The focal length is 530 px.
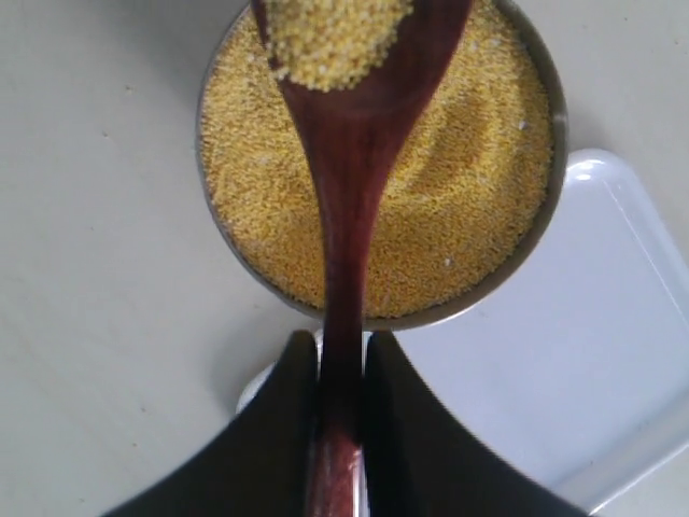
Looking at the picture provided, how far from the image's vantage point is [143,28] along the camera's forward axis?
0.858 ft

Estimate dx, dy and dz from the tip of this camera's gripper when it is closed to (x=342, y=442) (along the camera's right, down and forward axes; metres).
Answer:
(0.001, 0.009, -0.015)

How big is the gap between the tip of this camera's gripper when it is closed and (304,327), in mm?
184

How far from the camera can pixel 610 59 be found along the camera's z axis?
0.290 metres

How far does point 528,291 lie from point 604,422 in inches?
3.93

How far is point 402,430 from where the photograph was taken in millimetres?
81

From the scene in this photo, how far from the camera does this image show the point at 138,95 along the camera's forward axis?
26.6 cm

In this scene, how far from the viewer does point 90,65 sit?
0.262m

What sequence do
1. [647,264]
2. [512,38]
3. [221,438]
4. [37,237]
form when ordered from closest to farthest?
[221,438] < [512,38] < [37,237] < [647,264]

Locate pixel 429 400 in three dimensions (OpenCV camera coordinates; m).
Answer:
(0.015, 0.028, 0.090)

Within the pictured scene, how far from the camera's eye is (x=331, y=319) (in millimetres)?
106

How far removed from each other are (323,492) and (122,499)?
0.251 metres

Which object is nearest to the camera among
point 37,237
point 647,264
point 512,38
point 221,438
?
point 221,438

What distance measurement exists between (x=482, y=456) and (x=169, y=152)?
0.778 feet

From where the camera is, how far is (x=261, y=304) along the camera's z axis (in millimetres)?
292

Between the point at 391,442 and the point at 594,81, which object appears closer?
the point at 391,442

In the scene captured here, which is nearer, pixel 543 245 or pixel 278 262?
pixel 278 262

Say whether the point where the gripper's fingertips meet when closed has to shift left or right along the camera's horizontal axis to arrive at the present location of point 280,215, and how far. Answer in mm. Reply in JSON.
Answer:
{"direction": "left", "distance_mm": 26}

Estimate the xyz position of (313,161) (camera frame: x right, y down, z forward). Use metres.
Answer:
(-0.006, -0.015, 0.107)

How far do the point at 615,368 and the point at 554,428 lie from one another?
51 mm

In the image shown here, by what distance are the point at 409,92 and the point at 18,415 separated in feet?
0.948

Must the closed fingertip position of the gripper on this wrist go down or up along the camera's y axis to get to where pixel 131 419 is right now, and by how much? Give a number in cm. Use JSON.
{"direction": "down", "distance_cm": 7.0}

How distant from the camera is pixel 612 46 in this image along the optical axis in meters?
0.289

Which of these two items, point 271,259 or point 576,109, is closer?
point 271,259

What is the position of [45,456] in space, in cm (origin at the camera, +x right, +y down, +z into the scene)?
(-16.2, 12.1, 29.3)

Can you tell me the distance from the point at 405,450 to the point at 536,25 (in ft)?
0.879

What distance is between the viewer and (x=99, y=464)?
0.976 ft
